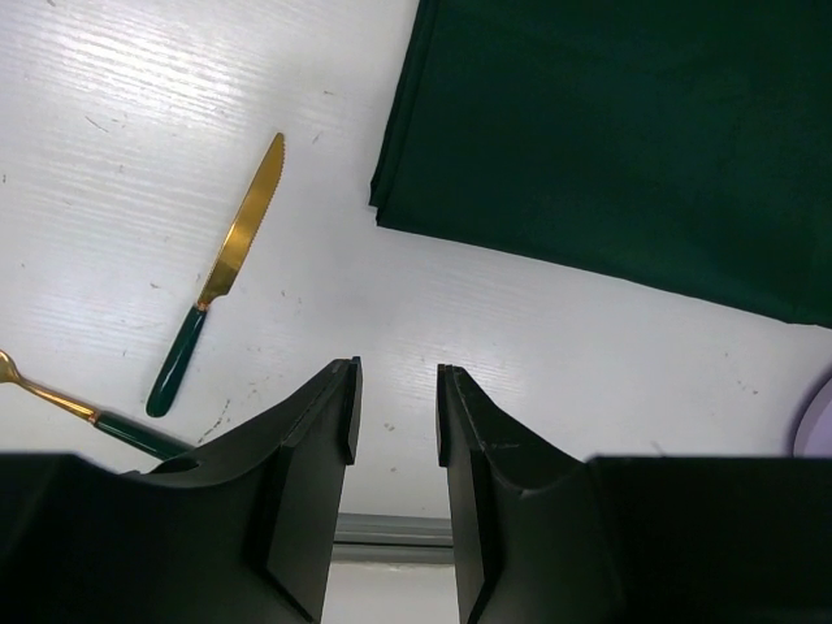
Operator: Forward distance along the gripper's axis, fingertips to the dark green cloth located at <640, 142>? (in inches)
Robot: The dark green cloth located at <640, 142> is 8.9 in ahead.
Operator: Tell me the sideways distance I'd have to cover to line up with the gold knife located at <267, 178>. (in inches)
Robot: Close to 3.3 in left.
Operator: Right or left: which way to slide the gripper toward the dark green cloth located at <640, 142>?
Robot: Easy: right.
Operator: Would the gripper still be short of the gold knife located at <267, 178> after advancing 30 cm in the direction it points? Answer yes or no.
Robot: no
